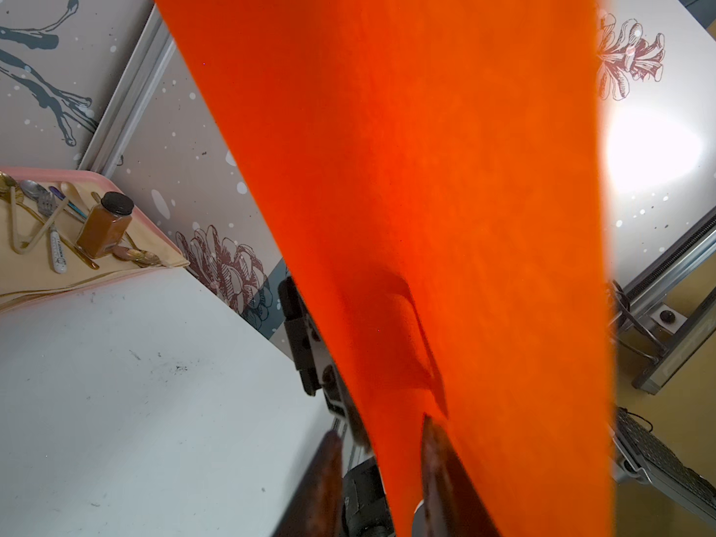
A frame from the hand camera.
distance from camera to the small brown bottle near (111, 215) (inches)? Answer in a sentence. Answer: The small brown bottle near (111, 215) appears at a camera distance of 21.3 in.
